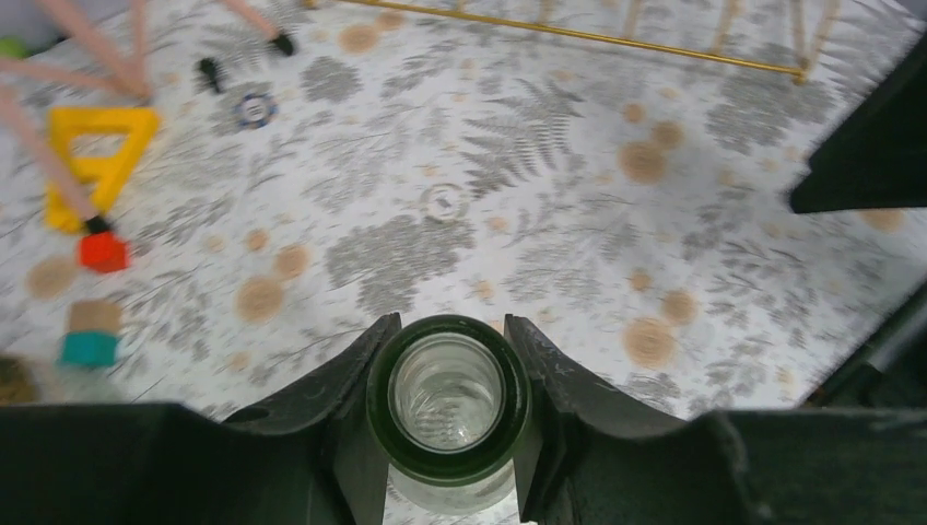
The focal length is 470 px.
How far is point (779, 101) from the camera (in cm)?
46.8
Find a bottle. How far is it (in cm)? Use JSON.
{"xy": [452, 467], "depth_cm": 9.5}
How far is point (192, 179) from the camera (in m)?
0.430
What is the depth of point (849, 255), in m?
0.413
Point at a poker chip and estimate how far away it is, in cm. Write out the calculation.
Position in the image: (256, 109)
Edge pixels: (235, 111), (276, 111)
Span in the image = 276 - 235 = 41 px
True span ≈ 4.0 cm
Depth = focal length · true span / span in the image = 470 · 4.0 / 41 = 45.9 cm
